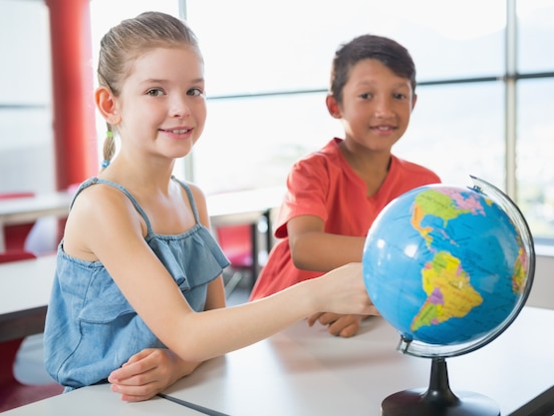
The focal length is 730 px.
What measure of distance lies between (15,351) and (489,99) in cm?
298

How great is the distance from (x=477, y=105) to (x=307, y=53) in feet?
5.17

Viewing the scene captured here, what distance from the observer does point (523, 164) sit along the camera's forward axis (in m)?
4.09

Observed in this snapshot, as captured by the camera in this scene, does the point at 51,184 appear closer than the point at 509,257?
No

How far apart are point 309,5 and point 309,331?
397cm

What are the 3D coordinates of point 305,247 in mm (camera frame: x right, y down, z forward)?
(74, 104, 1887)

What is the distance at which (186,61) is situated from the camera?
1527mm

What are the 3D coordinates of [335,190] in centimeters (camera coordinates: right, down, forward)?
(17, -5, 210)

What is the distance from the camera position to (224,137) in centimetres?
614

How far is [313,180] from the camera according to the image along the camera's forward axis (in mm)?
2040

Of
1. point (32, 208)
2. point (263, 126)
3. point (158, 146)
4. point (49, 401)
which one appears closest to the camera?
point (49, 401)

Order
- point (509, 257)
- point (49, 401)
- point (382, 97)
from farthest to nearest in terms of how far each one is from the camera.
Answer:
point (382, 97), point (49, 401), point (509, 257)

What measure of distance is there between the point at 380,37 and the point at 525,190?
2.33 m

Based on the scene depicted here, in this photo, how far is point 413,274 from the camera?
106cm

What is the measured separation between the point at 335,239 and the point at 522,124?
101 inches

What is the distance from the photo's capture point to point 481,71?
419 cm

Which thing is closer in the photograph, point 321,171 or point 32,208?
point 321,171

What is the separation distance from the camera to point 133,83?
4.99ft

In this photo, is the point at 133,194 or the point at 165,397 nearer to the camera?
the point at 165,397

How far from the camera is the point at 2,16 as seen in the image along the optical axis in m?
6.58

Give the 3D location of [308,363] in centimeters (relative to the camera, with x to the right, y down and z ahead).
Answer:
(6, 31, 146)

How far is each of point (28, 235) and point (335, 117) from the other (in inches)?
151

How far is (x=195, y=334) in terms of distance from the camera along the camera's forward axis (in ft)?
4.35
